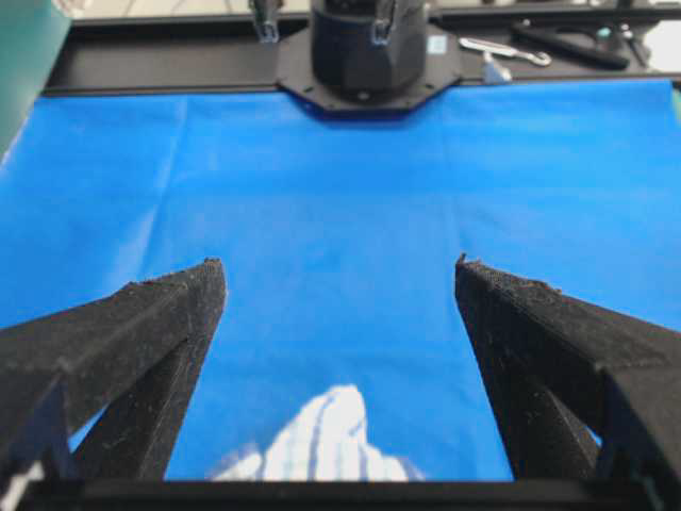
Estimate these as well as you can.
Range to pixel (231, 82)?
about 766mm
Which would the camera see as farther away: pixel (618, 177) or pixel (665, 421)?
pixel (618, 177)
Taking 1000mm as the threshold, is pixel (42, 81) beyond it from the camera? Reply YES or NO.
NO
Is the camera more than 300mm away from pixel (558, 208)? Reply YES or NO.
YES
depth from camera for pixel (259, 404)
about 465mm
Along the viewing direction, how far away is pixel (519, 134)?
about 667mm
